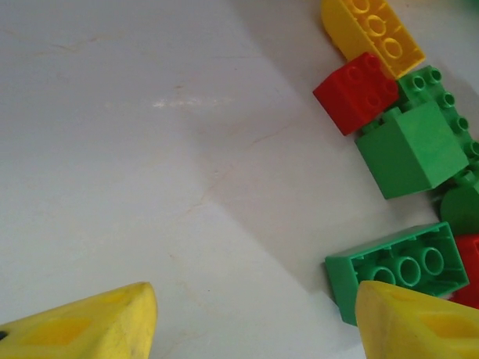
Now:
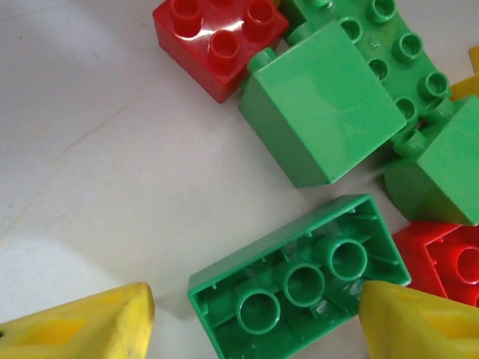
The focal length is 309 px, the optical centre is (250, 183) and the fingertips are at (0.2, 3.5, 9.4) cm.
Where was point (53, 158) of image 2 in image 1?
[245, 146]
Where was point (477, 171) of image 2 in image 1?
out of view
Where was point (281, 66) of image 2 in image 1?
[408, 118]
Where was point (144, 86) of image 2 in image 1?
[301, 115]
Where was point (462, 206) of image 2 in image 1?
out of view
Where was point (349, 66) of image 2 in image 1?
[441, 125]
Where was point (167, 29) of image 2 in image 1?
[339, 84]
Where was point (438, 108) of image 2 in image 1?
out of view
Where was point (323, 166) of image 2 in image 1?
[429, 177]
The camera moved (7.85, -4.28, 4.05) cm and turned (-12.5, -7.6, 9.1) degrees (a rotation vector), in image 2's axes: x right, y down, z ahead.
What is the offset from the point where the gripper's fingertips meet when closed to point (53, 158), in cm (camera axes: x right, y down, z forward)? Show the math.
Match in image 1: (245, 146)
Lens distortion: small
Corrected for the turn = (245, 146) rotated by (12.5, 7.6, -9.1) degrees = (275, 72)
Parallax in x = 275 − 53 = 222 px
Pixels from centre = 275 − 250 = 25 px
Depth = (focal length × move right − pixels from centre × move ahead) / parallax = (309 × 7.85 − 25 × 4.05) / 222 = (2425.65 − 101.25) / 222 = 2324.4 / 222 = 10.5 cm
Right of the camera = (x − centre x) × depth / focal length = (53 − 250) × 10.5 / 309 = -6.7 cm
Down from the camera = (y − centre y) × depth / focal length = (158 − 183) × 10.5 / 309 = -0.8 cm
From the fingertips = (right, down, depth) − fingertips = (-6.7, -0.8, 10.5) − (0.2, 3.5, 9.4) = (-6.9, -4.3, 1.1) cm
If I closed now, would that point be between the fingertips? no
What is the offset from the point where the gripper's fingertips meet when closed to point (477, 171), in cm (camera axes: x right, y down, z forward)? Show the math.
Match in image 1: out of view, so can't triangulate
Depth by eye ≈ 9.6 cm
Right of the camera = (x − centre x) × depth / focal length = (477 − 250) × 9.6 / 309 = 7.1 cm
Down from the camera = (y − centre y) × depth / focal length = (171 − 183) × 9.6 / 309 = -0.4 cm
From the fingertips = (right, down, depth) − fingertips = (7.1, -0.4, 9.6) − (0.2, 3.5, 9.4) = (6.9, -3.9, 0.2) cm
If I closed now, would that point be between the fingertips? no
